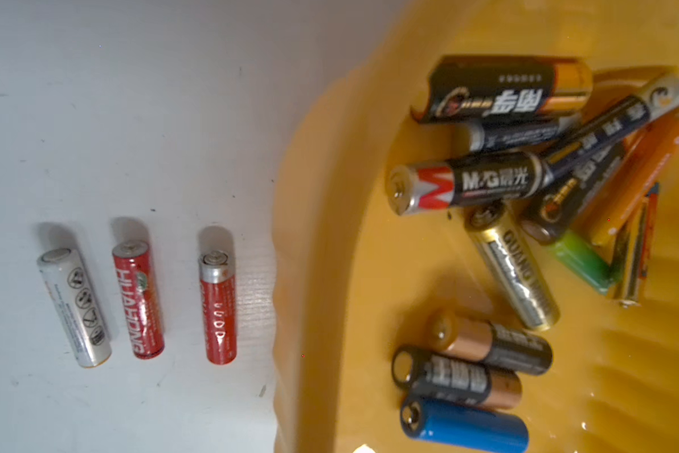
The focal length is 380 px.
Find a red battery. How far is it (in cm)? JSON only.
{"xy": [133, 257], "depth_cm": 14.2}
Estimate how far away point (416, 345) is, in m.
0.158
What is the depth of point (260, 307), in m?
0.171
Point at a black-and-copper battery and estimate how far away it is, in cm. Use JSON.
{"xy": [497, 236], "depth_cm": 13.8}
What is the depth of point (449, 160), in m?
0.125
